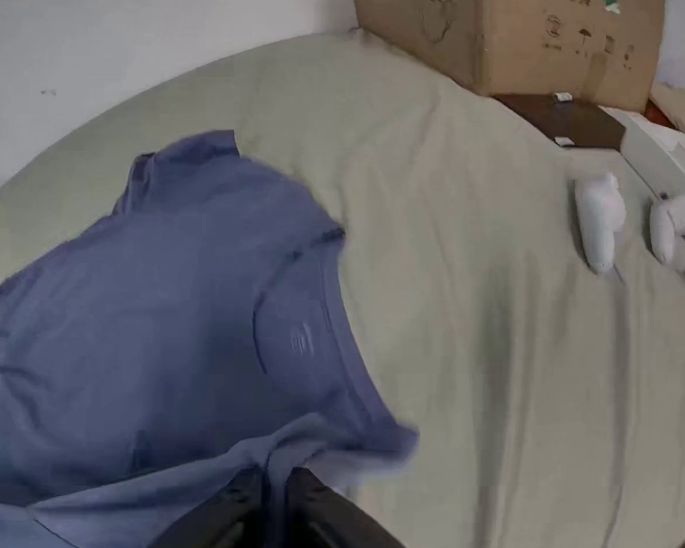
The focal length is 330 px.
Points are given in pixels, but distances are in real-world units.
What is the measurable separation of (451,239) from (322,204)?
0.423 feet

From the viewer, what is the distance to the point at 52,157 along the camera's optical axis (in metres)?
0.653

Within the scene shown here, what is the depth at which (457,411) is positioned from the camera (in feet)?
0.674

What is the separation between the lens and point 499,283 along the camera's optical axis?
265mm

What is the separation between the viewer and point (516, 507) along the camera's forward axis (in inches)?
6.34

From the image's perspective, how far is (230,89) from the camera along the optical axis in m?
0.591

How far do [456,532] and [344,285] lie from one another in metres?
0.200

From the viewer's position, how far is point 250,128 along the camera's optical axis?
0.460 m

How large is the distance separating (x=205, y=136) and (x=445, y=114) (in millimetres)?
327

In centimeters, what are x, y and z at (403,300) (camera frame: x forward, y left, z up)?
(26.0, -4.8, -2.0)

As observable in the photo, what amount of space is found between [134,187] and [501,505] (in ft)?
1.702

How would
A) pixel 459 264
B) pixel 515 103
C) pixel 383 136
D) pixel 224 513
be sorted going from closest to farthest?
1. pixel 224 513
2. pixel 459 264
3. pixel 383 136
4. pixel 515 103

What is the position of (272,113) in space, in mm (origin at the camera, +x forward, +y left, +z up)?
(482, 98, 256)

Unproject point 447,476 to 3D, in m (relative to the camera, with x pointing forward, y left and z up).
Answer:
(0.180, -0.074, -0.123)

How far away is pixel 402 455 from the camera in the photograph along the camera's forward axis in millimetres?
188

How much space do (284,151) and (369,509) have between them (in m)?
0.392

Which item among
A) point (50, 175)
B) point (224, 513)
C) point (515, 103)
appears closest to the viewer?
point (224, 513)

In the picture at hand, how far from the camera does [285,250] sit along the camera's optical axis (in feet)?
0.976

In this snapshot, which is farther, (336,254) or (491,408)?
(336,254)

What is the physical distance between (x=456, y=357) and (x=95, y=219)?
1.605 ft

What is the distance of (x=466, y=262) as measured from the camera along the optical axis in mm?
279

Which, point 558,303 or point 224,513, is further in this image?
point 558,303
